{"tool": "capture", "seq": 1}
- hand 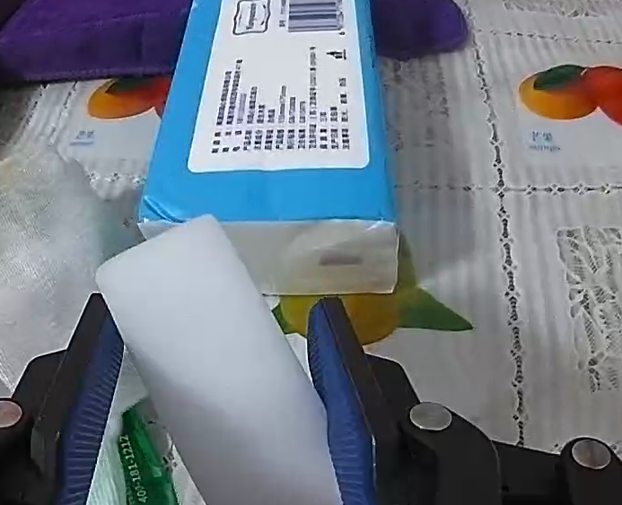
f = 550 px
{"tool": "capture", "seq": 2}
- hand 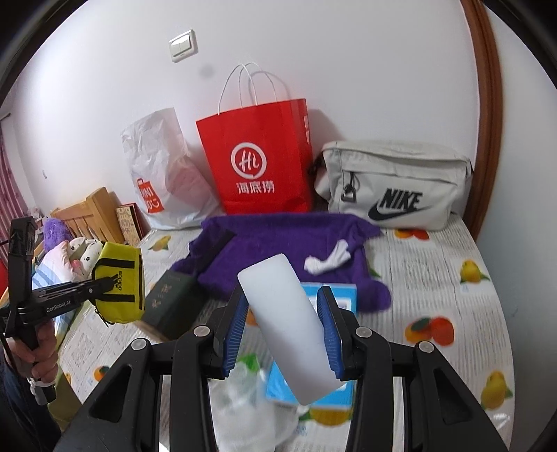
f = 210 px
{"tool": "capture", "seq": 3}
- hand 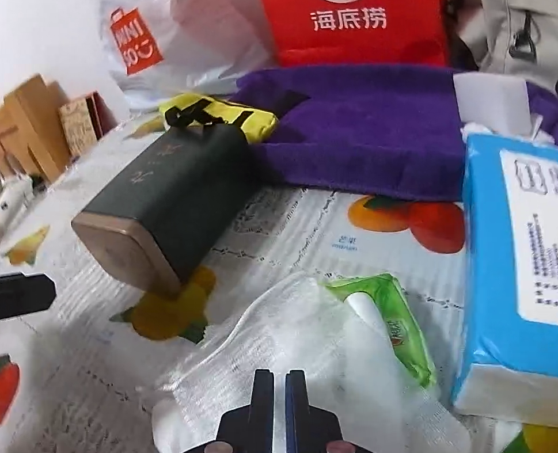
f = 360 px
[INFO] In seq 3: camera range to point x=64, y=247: 30.7 centimeters.
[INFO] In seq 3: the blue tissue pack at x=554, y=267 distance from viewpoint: 11.4 centimeters.
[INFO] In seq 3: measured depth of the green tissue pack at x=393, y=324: 15.3 centimeters.
